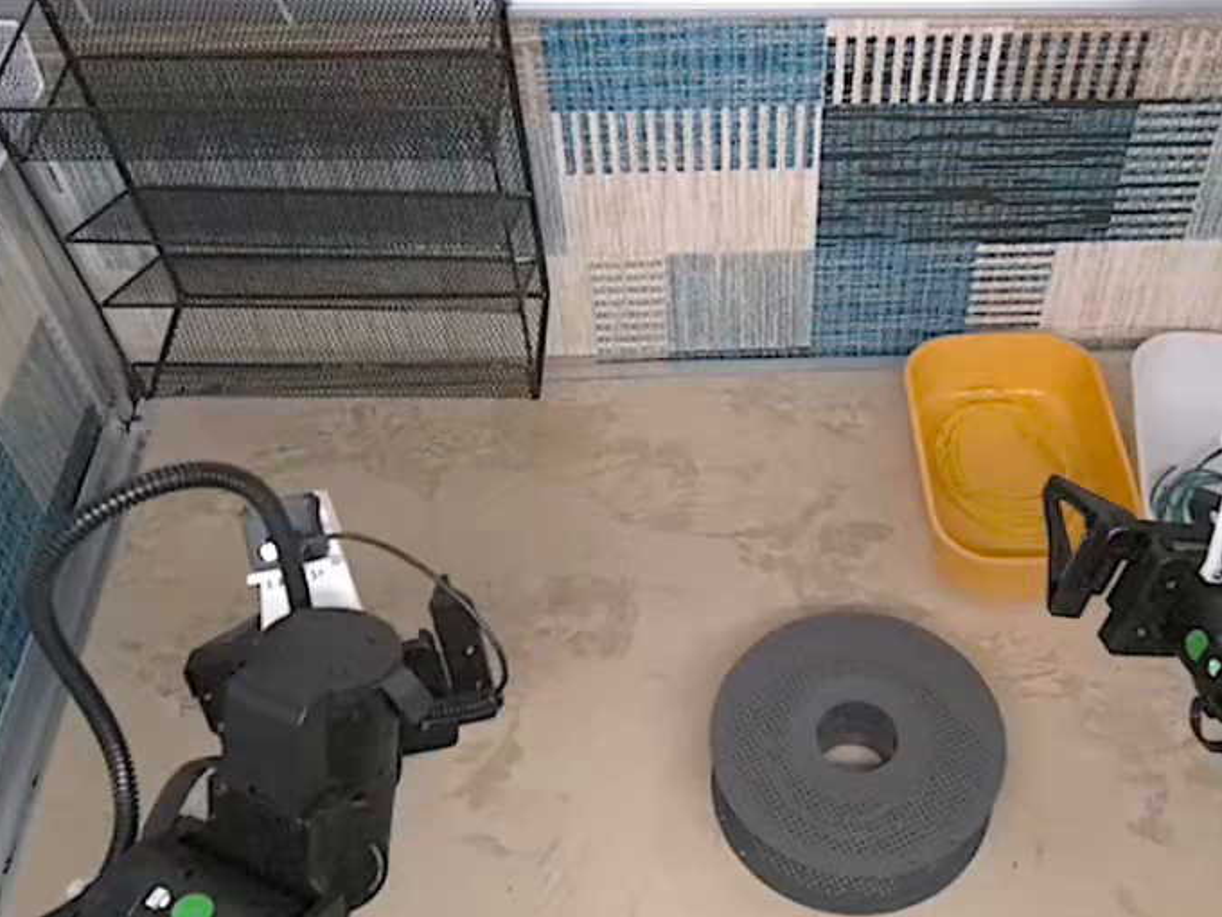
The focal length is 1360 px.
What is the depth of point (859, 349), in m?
1.28
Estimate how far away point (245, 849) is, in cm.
54.3
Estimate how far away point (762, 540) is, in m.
1.11
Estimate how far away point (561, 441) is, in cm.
118.7
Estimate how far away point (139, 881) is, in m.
0.51
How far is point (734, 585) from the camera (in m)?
1.09
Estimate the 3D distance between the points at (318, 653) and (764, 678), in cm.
45.3
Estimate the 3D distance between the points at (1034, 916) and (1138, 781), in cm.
12.6
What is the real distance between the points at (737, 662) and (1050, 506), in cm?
30.5
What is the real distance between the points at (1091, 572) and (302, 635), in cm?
37.3
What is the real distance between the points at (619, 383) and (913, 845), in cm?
55.1
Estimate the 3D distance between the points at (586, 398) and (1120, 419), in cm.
46.1
